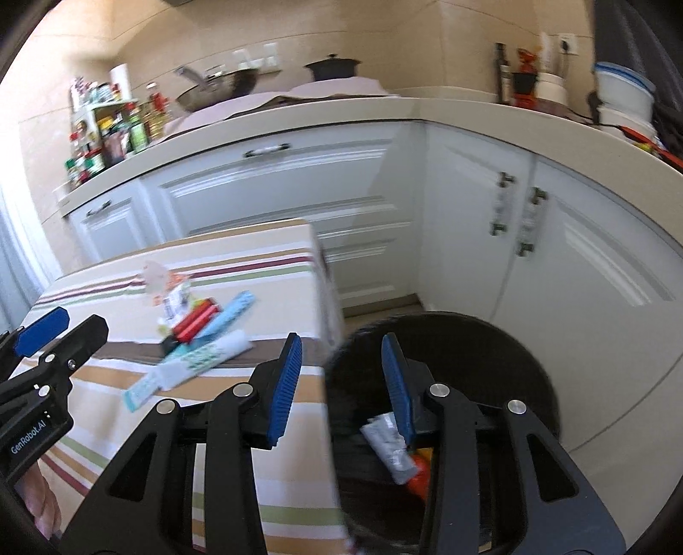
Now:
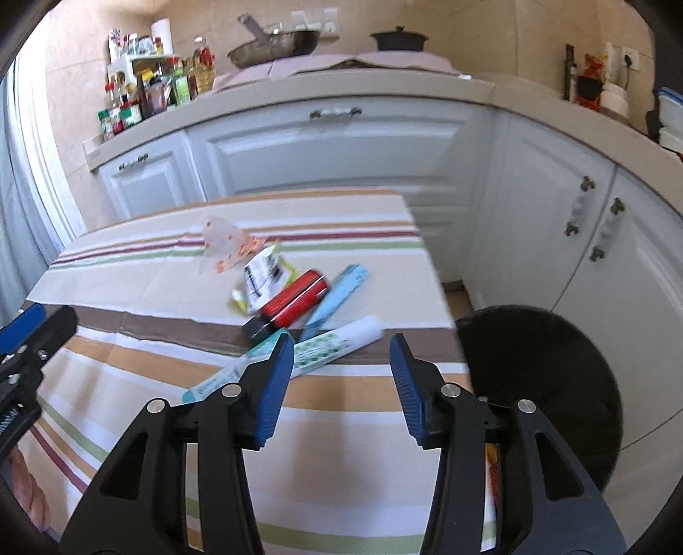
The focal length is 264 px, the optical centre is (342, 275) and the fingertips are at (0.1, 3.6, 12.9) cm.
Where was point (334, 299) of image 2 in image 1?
[220, 320]
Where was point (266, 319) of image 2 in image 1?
[175, 337]
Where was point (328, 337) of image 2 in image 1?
[209, 347]
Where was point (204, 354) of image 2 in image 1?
[137, 365]
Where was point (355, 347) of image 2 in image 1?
[232, 354]
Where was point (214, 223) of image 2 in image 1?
[150, 266]
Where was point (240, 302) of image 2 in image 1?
[163, 326]
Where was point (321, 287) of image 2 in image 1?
[213, 311]
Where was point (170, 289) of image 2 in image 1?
[122, 320]
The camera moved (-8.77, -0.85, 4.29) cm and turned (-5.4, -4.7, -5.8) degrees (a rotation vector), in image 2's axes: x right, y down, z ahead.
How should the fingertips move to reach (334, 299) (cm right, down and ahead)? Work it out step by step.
In image 1: (220, 320)
Lens distortion: too large to triangulate
Depth by eye ≈ 18.6 cm
Right of the camera = (x - centre x) · depth / focal length = (334 - 342) · 18.6 / 264 = -0.6 cm
Down from the camera = (y - centre y) · depth / focal length = (299 - 275) · 18.6 / 264 = 1.7 cm
From the fingertips = (right, down, depth) - fingertips = (-0.6, 1.7, 18.6) - (0.1, 3.6, 12.9) = (-0.7, -1.9, 5.7) cm
If I closed now, would that point be between the fingertips? no
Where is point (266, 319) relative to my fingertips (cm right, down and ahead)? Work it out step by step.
In image 1: (175, 337)
Lens distortion: too large to triangulate
Depth by eye ≈ 17.1 cm
Right of the camera ≈ -5.1 cm
Down from the camera ≈ 2.9 cm
From the fingertips = (right, down, depth) - fingertips = (-5.1, 2.9, 17.1) - (0.1, 3.6, 12.9) = (-5.2, -0.7, 4.2) cm
If I closed now, would that point be between the fingertips? no
